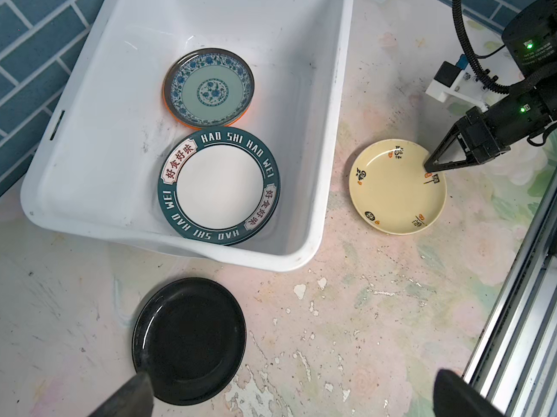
(1) If the image were mistakenly rotated a full 360 degrees, which side of centre would the cream-yellow plate at pixel 396,189 land on, right or left?
Options: right | left
Solution: right
(2) After flipping this image so top swaps with bottom, is the black plate at pixel 190,339 on the left or right?
Options: left | right
Solution: left
(3) Say the cream-yellow plate at pixel 396,189 is blown leftward. Does it drift toward the edge or the middle of the image?
Options: the middle | the edge
Solution: the middle
(4) Which half of the photo would you search to find the part of the plastic bin at pixel 101,160, right or left?
Options: left | right
Solution: left
(5) In a left-to-right mirrored copy of this picture, which half holds the part of the black plate at pixel 190,339: left or right?
Options: right | left
Solution: right
